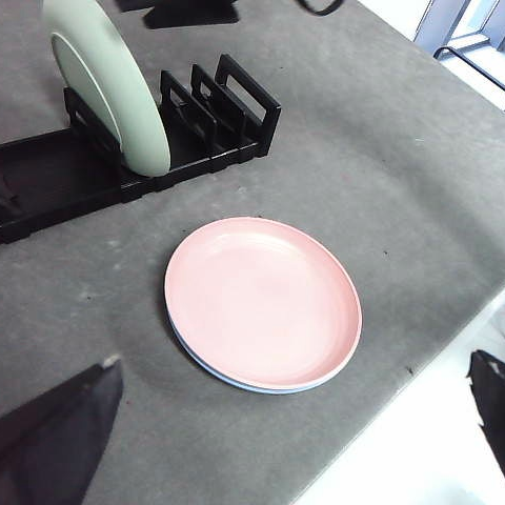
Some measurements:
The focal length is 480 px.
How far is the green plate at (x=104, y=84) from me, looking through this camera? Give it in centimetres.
41.1

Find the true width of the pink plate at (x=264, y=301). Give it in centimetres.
20.0

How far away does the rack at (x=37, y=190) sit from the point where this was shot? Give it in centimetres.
50.2

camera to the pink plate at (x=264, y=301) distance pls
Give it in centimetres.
49.7

